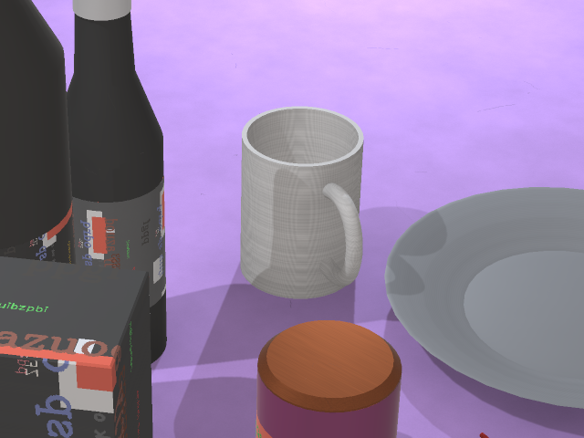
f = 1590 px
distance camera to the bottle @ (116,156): 83.2 cm
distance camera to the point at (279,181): 93.1 cm
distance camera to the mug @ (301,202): 93.6 cm
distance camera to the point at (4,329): 58.6 cm
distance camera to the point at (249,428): 87.0 cm
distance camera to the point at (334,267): 95.5 cm
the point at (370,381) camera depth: 71.1 cm
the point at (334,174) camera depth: 93.2 cm
